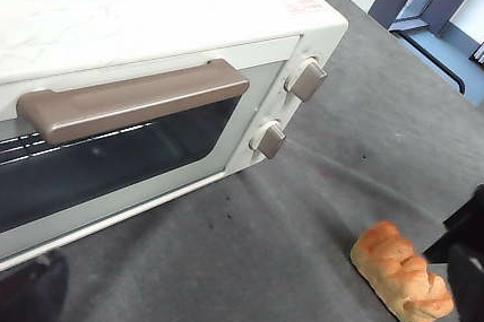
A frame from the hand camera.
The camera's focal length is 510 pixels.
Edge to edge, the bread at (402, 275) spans 5.9 centimeters.
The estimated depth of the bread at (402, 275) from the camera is 47.8 centimeters.
